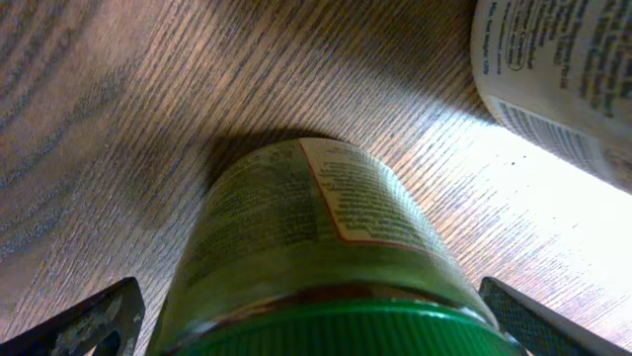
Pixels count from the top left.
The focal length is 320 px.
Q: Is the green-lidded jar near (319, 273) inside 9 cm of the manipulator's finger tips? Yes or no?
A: yes
